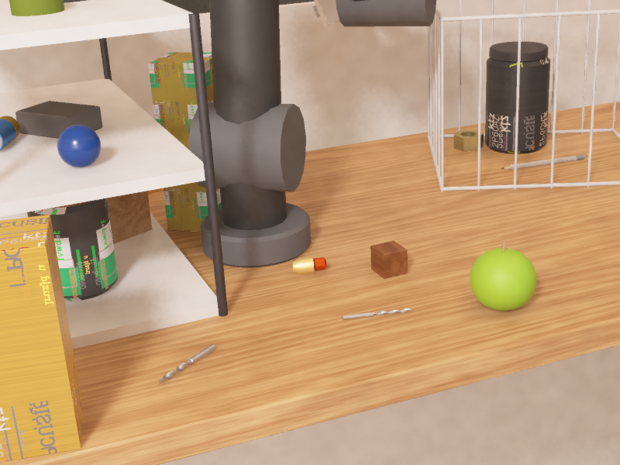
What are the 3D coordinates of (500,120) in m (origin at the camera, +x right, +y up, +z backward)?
(0.271, 0.159, -1.308)

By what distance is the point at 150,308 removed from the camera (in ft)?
2.917

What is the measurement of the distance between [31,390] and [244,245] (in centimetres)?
35.4

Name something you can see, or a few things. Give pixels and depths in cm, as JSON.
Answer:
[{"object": "plug", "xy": [308, 265], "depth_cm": 96.2}, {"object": "ball", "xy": [79, 146], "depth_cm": 83.5}]

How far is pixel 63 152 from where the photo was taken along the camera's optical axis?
0.839 metres

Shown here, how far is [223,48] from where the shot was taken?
94.9 centimetres

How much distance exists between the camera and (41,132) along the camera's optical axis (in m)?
0.968

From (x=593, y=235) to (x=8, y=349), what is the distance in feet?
2.151

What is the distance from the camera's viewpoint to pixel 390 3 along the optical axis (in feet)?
3.382

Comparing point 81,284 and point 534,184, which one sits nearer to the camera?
point 81,284

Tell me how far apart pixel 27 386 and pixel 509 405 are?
1351 millimetres

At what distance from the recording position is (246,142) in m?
0.955

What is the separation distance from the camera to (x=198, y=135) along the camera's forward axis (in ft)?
3.187

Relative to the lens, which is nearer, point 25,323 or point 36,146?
point 25,323

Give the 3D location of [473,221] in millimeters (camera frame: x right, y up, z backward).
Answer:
(194, 13, -1087)

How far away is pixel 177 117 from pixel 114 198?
4.62 inches

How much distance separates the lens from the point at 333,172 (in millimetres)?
1287

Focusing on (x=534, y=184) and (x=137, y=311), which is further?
(x=534, y=184)
